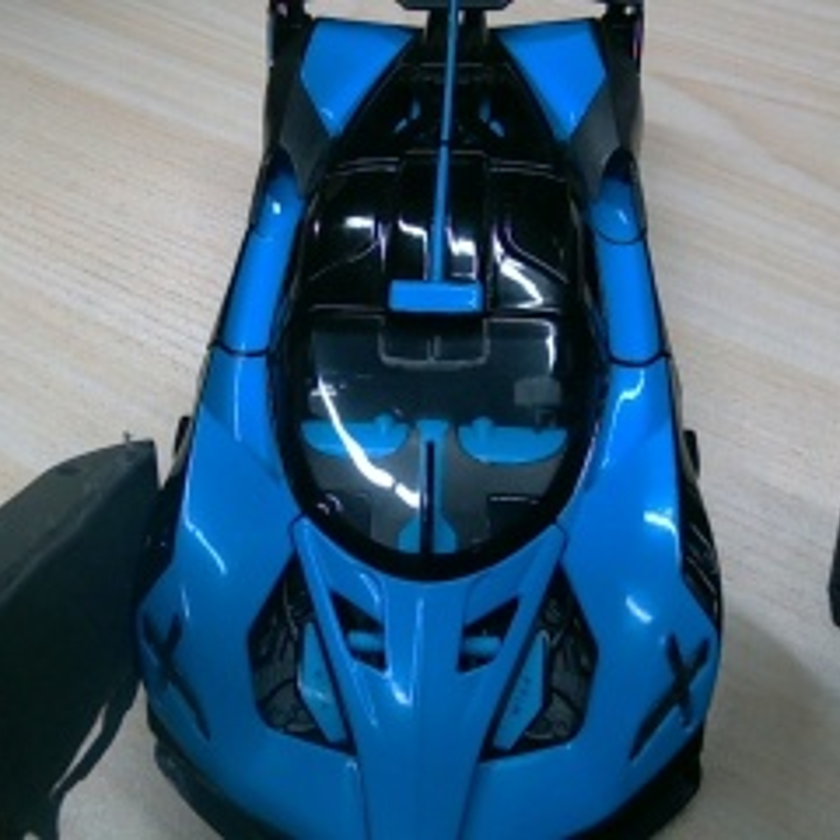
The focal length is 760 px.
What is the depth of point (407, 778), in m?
0.079
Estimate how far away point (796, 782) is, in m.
0.096
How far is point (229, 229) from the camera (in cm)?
15.1
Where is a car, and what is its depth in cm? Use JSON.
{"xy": [432, 614], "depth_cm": 8.5}
